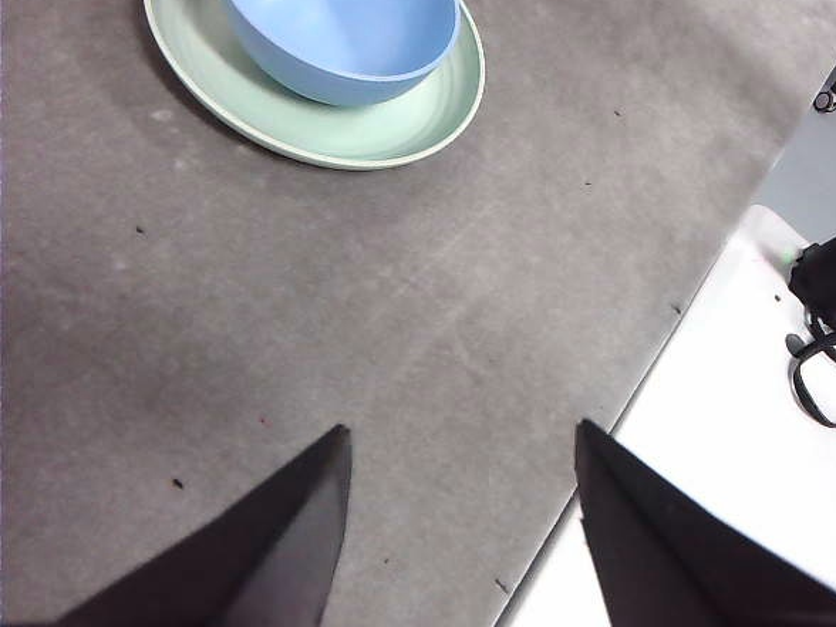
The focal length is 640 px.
1. Do we move right or left to line up with the bowl near (x=343, y=16)?
Left.
2. Please say distance from gripper finger tip until the plate near (x=420, y=122). In centimetres, please. Roughly is fine.
32 centimeters.
3. Is it an upward or downward move in the gripper's image to point at the bowl near (x=343, y=16)?
Up.
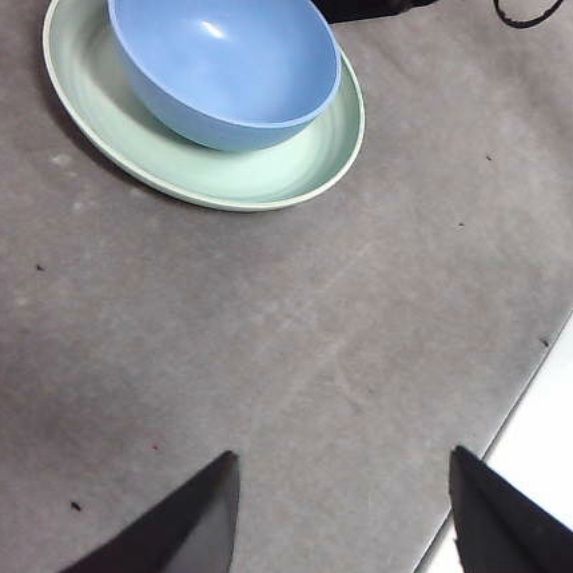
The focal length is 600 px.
4. Do we move right or left to line up with the bowl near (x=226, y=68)?
Left.
5. Is it an upward or downward move in the gripper's image to point at the bowl?
Up.
